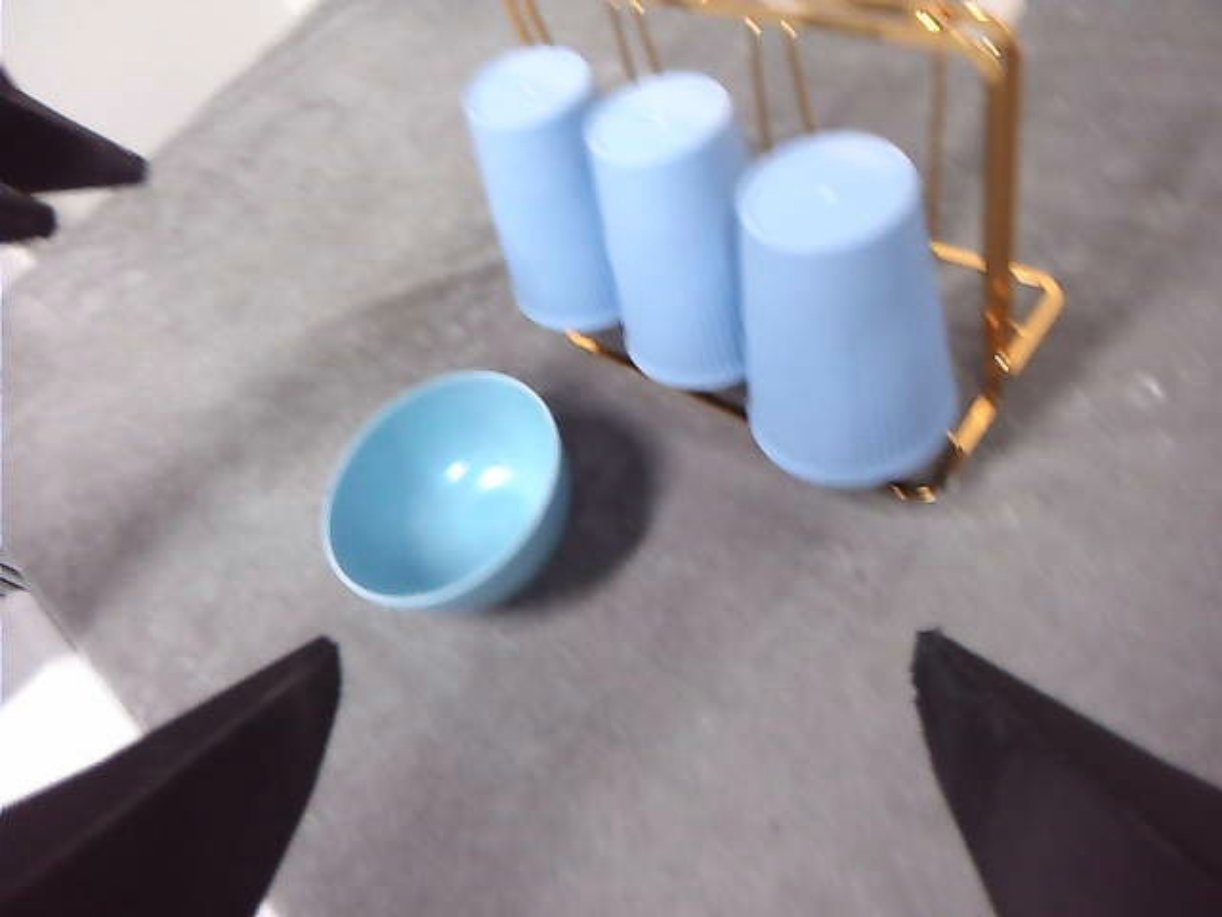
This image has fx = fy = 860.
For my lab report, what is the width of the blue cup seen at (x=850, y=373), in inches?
roughly 2.6 in
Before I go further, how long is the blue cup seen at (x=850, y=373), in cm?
roughly 12.8 cm
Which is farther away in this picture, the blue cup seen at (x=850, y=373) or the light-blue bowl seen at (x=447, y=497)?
the light-blue bowl
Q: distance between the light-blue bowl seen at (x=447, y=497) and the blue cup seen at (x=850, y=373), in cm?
roughly 22.7 cm
